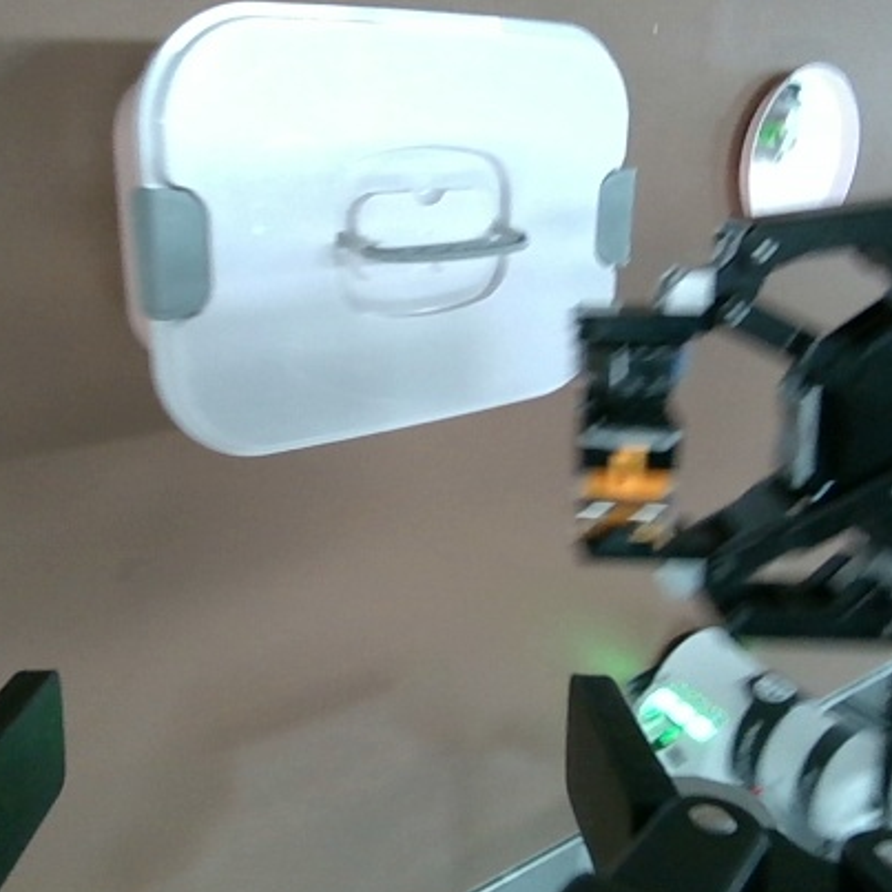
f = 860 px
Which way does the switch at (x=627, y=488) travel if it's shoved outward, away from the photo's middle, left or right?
Right.
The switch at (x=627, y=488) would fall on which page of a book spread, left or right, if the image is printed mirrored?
Left.
